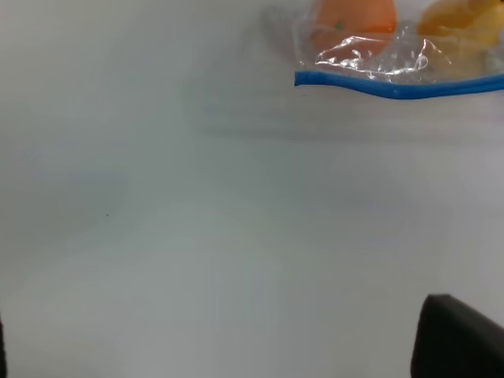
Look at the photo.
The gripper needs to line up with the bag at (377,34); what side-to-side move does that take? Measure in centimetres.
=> right: 14.6 centimetres
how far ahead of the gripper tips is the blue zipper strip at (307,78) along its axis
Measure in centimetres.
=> approx. 39.8 centimetres
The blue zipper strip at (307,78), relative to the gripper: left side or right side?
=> right
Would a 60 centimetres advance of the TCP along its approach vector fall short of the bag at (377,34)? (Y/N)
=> N
